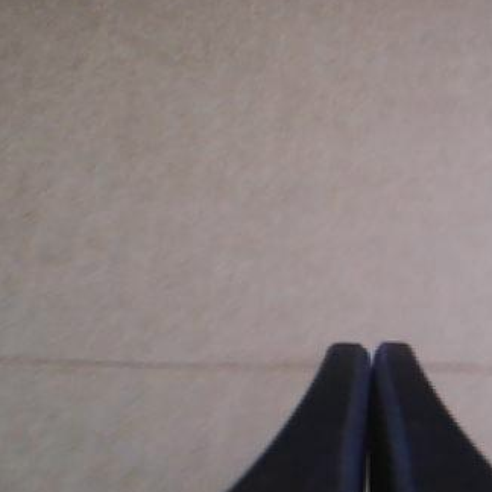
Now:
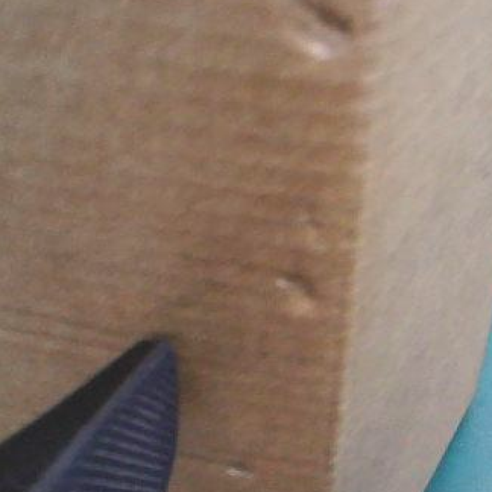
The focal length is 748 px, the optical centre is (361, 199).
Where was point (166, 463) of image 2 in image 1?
on the gripper
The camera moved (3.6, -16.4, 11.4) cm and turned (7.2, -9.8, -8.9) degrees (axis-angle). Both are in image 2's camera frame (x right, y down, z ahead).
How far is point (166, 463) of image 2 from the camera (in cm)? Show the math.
Match in image 1: it moves with the camera, so can't triangulate
Depth by eye ≈ 11.7 cm
